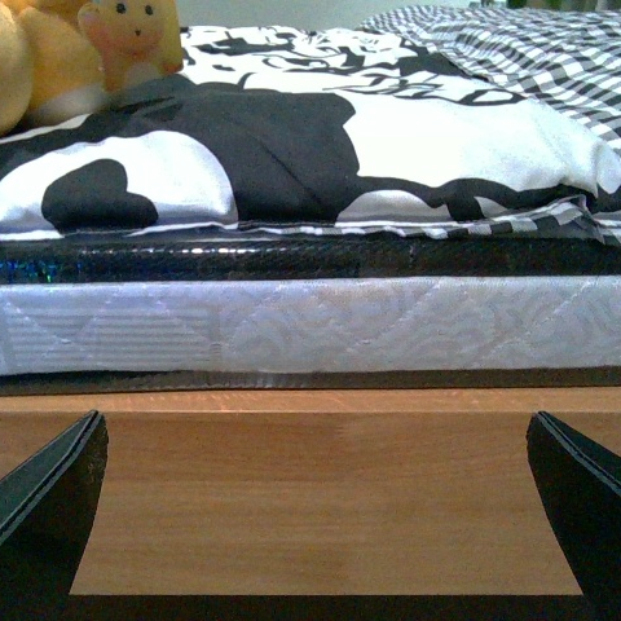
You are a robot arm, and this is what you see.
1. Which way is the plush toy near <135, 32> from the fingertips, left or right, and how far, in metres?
That's 0.091 m to the left.
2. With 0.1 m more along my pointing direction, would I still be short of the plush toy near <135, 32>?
yes
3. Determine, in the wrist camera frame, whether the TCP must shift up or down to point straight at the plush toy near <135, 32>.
I'd say up.
